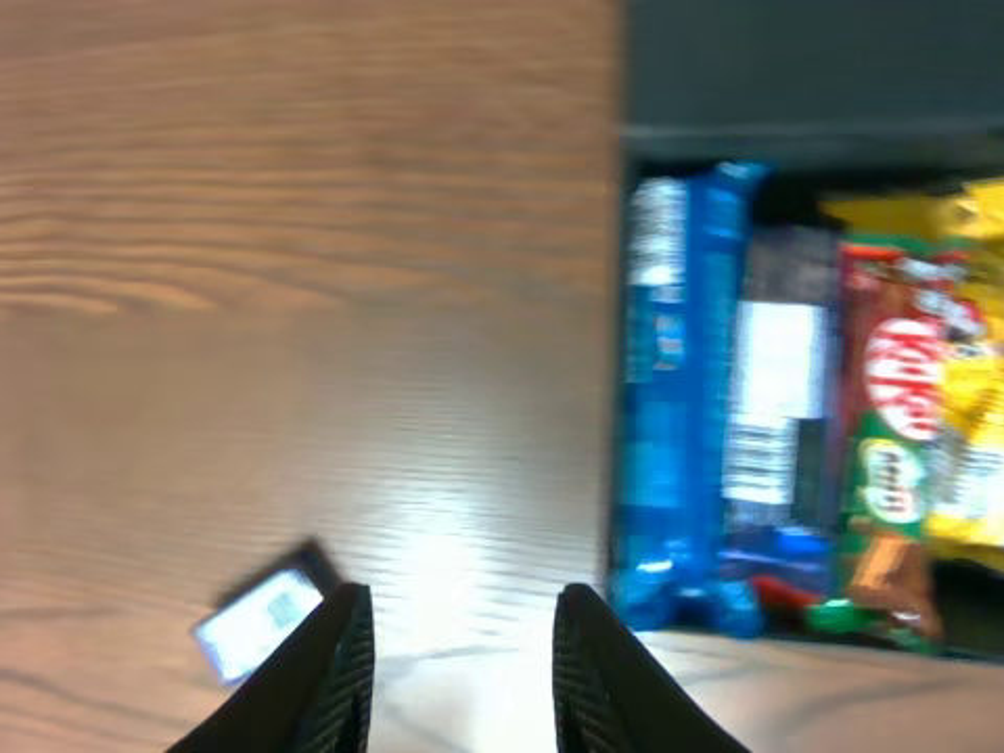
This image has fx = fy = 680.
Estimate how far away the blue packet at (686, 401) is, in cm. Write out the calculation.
True span: about 16.3 cm
Edge pixels: (681, 621), (693, 176)
Apparent span = sqrt((693 - 681)^2 + (621 - 176)^2) = 445 px
Depth = focal length * true span / apparent span = 680 * 16.3 / 445 = 24.9 cm
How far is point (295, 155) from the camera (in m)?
0.346
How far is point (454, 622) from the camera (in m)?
0.360
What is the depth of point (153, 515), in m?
0.394
